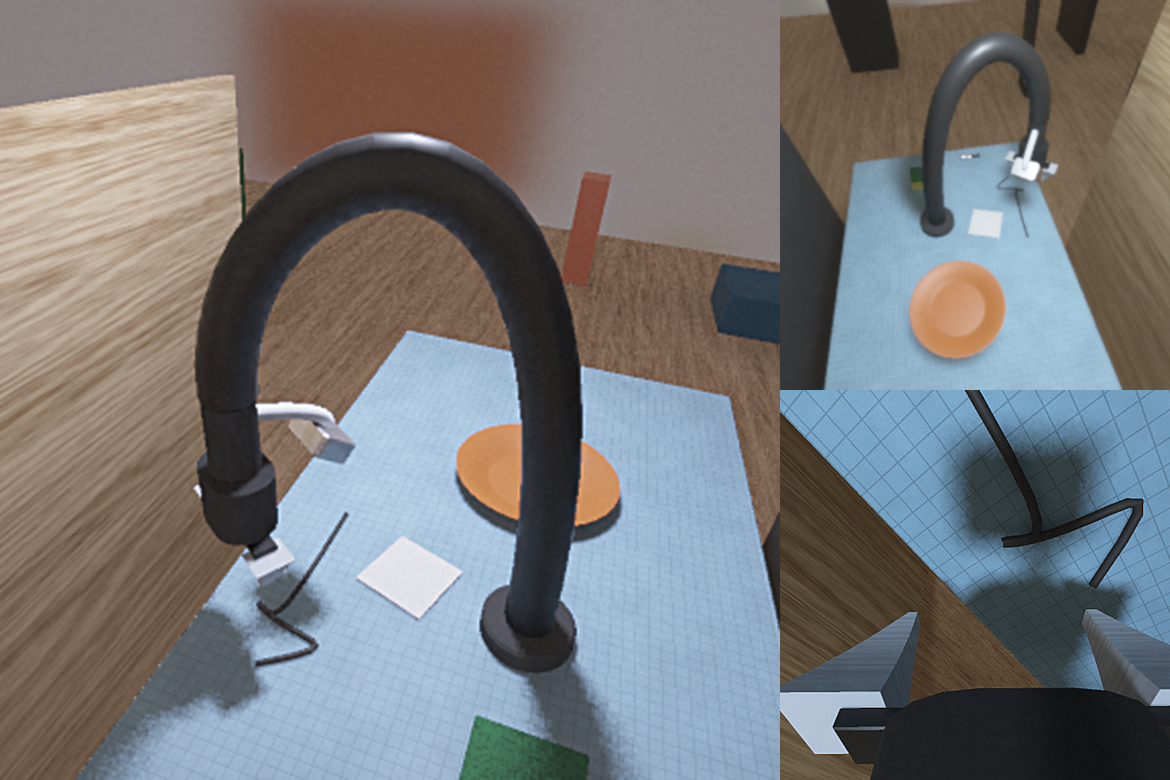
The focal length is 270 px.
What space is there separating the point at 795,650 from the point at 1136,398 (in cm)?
49.3

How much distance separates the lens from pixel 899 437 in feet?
0.443

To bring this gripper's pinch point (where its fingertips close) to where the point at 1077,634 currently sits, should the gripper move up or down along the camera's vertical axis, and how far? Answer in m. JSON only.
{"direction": "down", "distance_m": 0.023}

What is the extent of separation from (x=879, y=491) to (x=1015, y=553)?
87mm

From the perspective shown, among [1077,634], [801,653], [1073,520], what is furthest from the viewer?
[801,653]

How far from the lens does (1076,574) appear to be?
0.179 meters

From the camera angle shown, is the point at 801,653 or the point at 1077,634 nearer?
the point at 1077,634

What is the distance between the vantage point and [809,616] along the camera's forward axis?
0.467 meters

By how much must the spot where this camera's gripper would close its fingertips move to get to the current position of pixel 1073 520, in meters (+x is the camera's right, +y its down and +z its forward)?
(0.045, -0.051, 0.040)

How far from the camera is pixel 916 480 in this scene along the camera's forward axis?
147 millimetres

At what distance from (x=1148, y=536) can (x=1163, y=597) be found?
0.171 ft

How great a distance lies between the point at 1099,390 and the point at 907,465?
0.097m

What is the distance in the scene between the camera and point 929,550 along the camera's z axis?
0.170m

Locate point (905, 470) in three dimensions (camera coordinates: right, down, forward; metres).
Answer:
(-0.037, -0.061, 0.144)

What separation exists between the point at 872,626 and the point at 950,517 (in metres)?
0.484

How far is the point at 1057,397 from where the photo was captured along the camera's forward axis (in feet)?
0.415

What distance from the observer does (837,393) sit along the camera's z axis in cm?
12.5

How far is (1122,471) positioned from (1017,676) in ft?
5.299

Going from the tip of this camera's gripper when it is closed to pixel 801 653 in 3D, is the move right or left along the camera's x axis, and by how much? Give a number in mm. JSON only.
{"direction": "left", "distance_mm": 284}

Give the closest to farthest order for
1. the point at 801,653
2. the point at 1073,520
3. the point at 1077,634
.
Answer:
the point at 1073,520
the point at 1077,634
the point at 801,653

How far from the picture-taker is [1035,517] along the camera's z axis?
0.499 ft

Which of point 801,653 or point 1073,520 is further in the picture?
point 801,653

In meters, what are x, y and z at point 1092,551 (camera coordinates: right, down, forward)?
(0.073, -0.021, 0.170)

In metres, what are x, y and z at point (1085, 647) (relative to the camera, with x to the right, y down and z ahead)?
(0.087, 0.050, 0.217)

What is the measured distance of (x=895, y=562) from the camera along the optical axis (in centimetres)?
77.8
